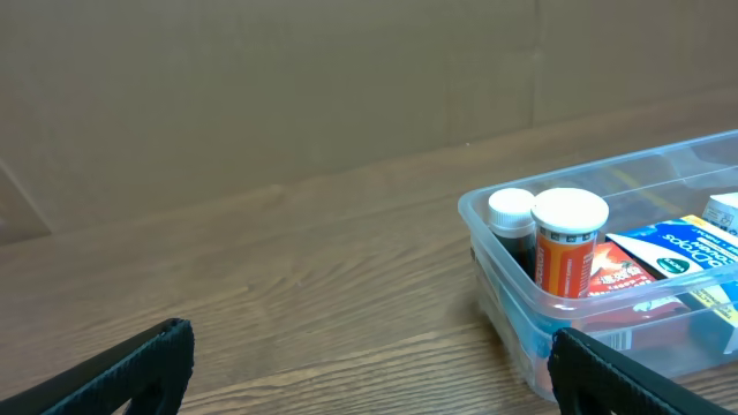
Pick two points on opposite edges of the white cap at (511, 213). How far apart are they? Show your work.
Physical size: about 3.3 cm
Opposite edges: (511, 188), (511, 238)
Size in pixels = 238 - 188 = 50 px
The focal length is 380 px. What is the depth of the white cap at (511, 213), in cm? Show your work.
Distance from the camera = focal length * physical size / size in pixels = 380 * 3.3 / 50 = 25.1 cm
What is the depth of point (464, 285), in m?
0.344
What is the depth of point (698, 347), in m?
0.224
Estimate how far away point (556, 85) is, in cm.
60.9
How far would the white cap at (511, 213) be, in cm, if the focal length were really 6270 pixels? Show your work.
Distance from the camera = focal length * physical size / size in pixels = 6270 * 3.3 / 50 = 413.8 cm
